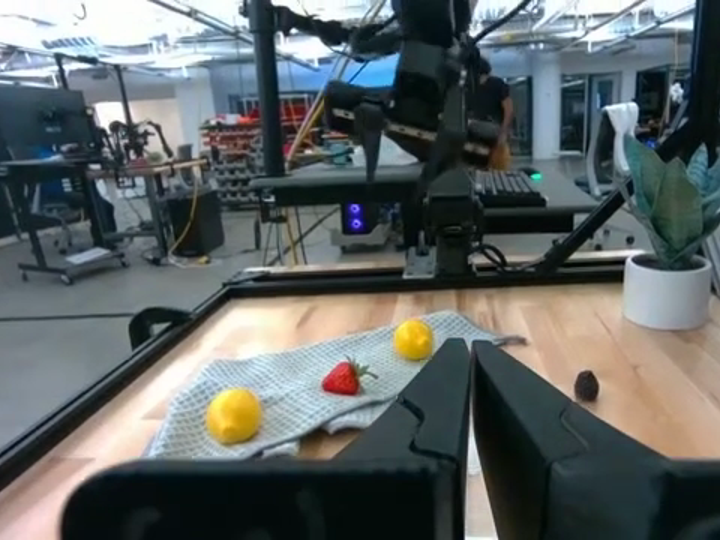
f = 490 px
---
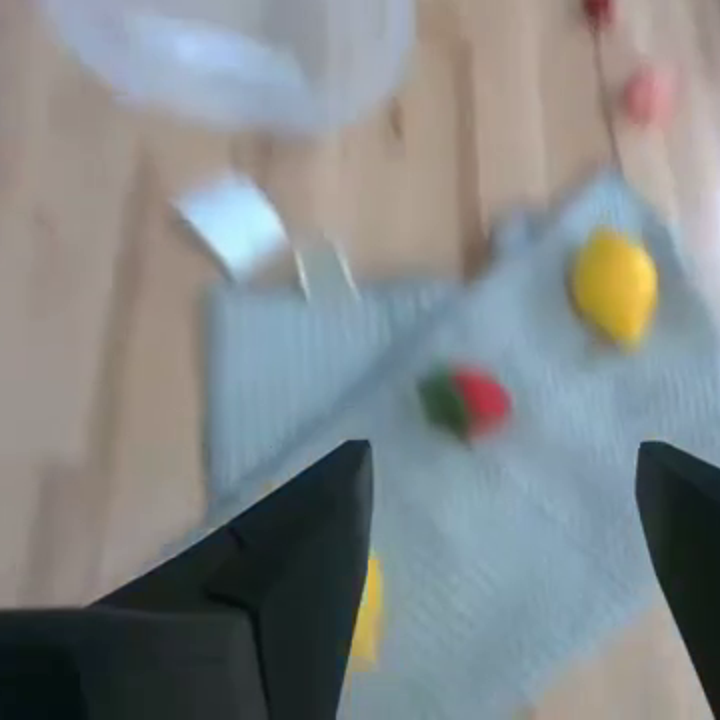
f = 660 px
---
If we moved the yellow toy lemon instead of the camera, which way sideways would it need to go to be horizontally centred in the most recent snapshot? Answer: Left.
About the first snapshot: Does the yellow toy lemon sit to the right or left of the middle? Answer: Left.
